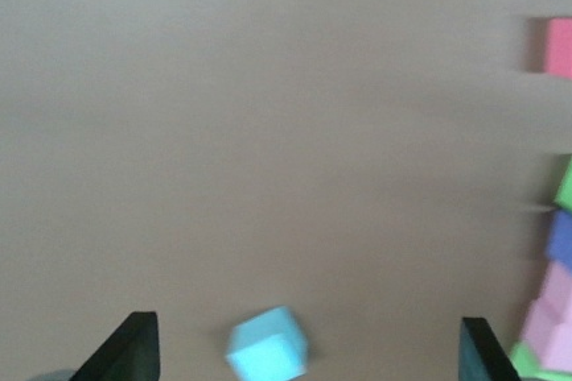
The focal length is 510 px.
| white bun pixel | No white bun in view. |
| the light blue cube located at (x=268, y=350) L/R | Left. |
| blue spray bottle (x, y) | Not in this picture. |
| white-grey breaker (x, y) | No white-grey breaker visible. |
